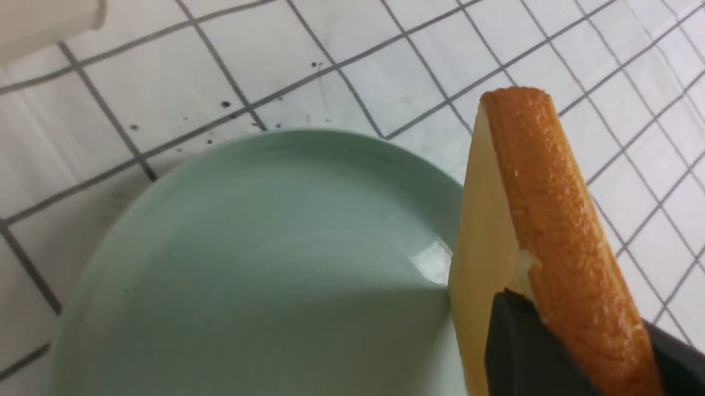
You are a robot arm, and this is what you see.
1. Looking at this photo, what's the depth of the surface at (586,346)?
81 mm
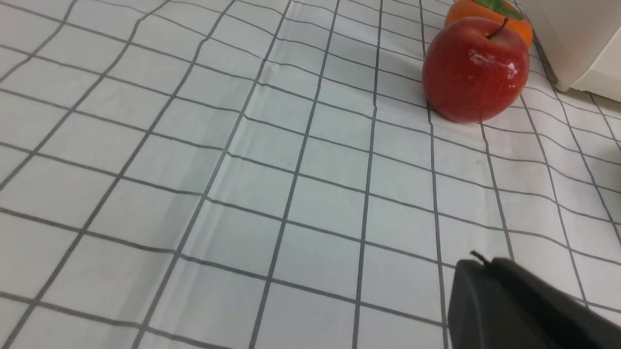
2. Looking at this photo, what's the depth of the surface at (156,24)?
333 mm
